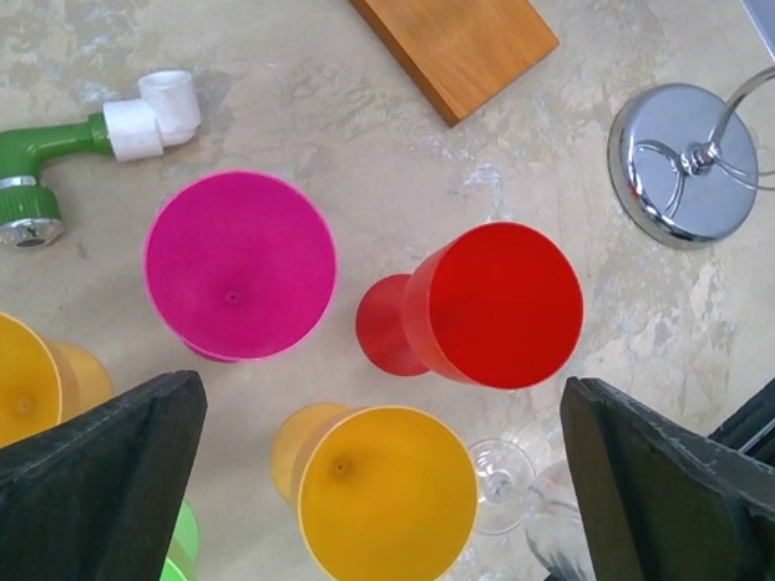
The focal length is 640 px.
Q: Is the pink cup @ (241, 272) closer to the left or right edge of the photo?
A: Left
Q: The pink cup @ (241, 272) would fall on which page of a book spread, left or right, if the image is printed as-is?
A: Left
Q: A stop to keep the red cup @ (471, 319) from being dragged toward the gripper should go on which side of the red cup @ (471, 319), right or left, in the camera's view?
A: Left
